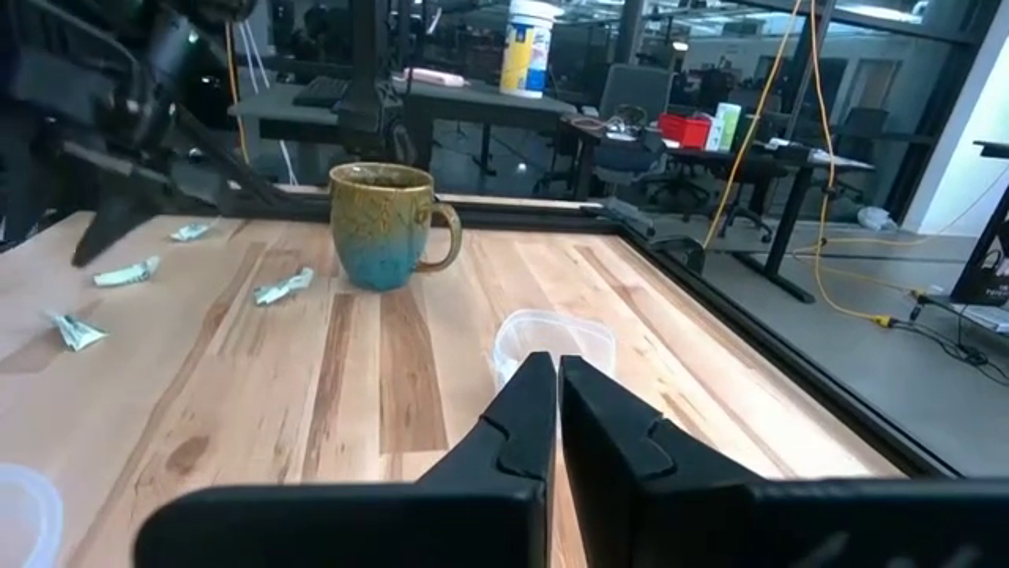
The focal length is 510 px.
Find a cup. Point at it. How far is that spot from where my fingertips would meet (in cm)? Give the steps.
Where the fingertips would meet: pixel (562, 373), depth ≈ 10.9 cm
Cup: pixel (380, 191), depth ≈ 46.3 cm
Ahead = object depth − fingertip depth = 46.3 − 10.9 = 35.4 cm
Right of the fingertips ≈ -13.1 cm
Down from the fingertips ≈ -10.5 cm
Straight-line distance = √(ahead² + right² + down²) = √(35.4² + (-13.1)² + (-10.5)²) = 39.2 cm
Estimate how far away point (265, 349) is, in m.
0.408
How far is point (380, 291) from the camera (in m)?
0.527
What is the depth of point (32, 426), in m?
0.304
